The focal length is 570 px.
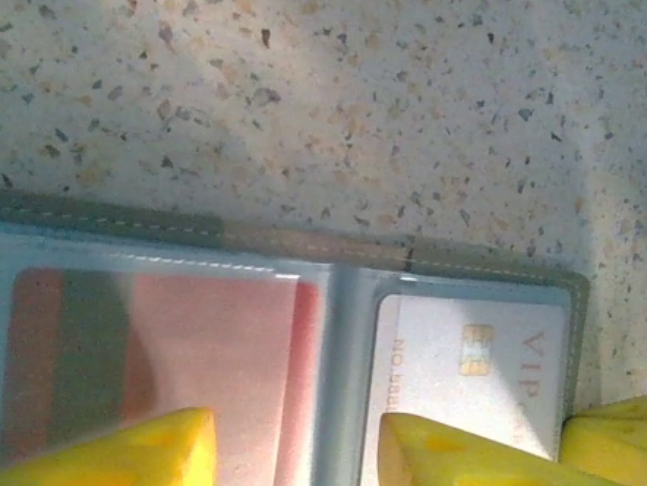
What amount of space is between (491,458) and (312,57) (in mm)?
83

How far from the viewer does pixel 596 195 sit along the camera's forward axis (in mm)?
160

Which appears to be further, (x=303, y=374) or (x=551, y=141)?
(x=551, y=141)

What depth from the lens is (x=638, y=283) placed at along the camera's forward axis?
170 millimetres

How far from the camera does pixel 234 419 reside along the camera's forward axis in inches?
4.21

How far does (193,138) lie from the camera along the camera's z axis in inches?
4.21

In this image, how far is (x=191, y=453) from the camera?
0.074 meters

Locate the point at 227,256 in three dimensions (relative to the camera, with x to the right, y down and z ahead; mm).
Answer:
(-19, 3, 109)

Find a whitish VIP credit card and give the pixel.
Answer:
[479, 352]

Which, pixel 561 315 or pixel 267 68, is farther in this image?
pixel 561 315

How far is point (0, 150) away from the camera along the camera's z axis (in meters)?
0.091

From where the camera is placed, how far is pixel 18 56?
92 mm

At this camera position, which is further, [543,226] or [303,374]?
[543,226]

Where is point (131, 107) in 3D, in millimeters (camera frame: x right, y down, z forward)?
(-35, -25, 101)

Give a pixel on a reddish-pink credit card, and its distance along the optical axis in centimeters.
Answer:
[188, 338], 10.3 centimeters

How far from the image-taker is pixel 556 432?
148 mm

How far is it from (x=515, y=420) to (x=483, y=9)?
9.9 cm
